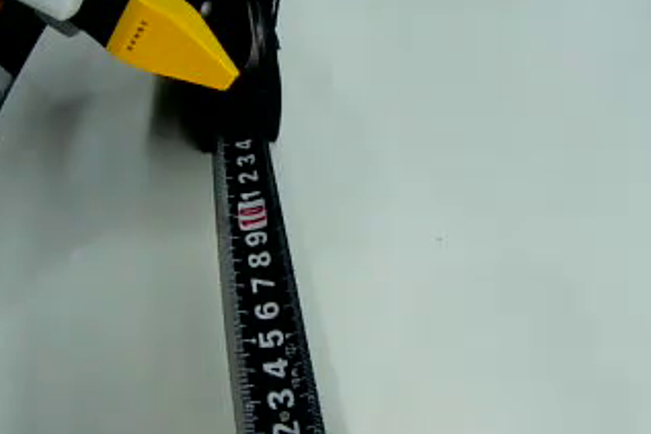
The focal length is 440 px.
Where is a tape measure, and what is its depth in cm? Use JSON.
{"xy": [282, 432], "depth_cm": 12.1}
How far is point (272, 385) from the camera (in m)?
0.129
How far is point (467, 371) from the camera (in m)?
0.137
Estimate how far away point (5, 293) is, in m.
0.169
